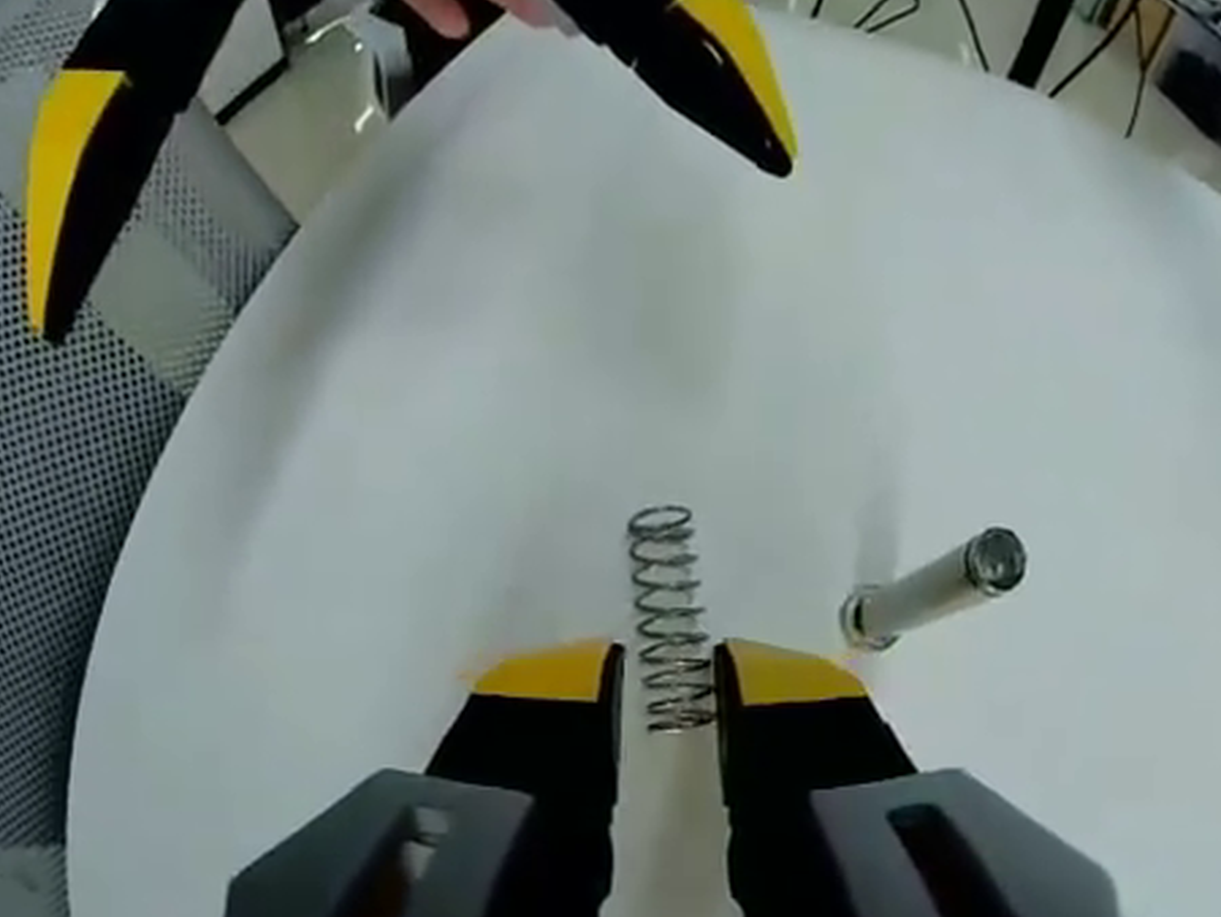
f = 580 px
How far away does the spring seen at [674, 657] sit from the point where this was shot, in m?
~0.122 m
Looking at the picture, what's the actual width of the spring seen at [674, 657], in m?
~0.016 m
